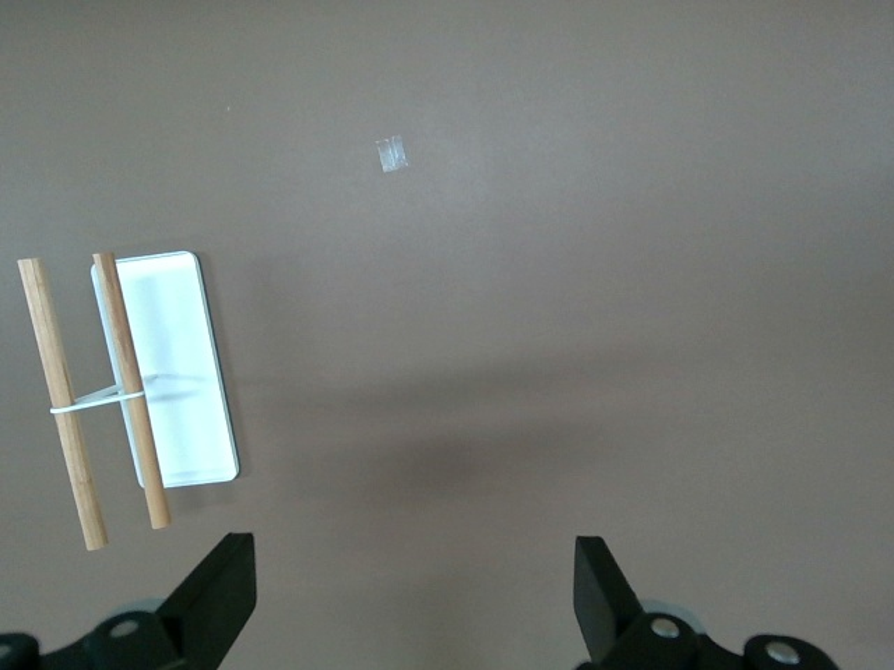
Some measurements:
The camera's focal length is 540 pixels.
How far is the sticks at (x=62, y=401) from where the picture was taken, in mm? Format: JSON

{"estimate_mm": 422}

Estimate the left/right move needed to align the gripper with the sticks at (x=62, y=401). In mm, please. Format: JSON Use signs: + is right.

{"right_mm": -296}

